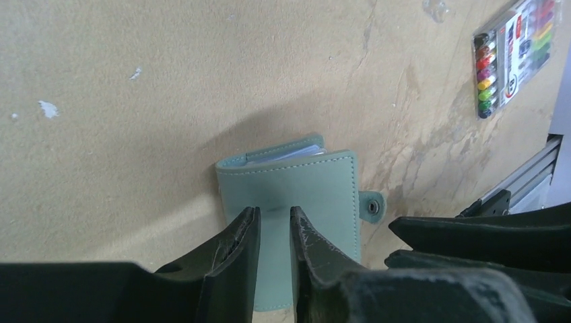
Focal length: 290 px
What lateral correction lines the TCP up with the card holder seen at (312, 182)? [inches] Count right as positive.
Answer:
+0.8
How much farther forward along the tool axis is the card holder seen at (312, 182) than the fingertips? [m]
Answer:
0.014
